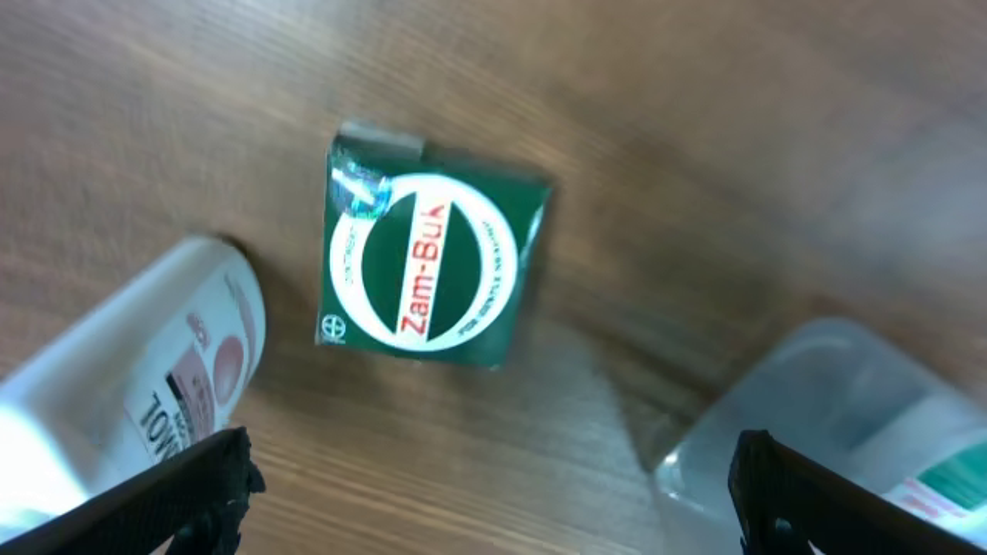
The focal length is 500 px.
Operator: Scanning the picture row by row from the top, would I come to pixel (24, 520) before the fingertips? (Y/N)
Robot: N
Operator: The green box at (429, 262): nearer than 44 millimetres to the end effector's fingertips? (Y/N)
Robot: N
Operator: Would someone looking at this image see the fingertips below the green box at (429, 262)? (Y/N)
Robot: Y
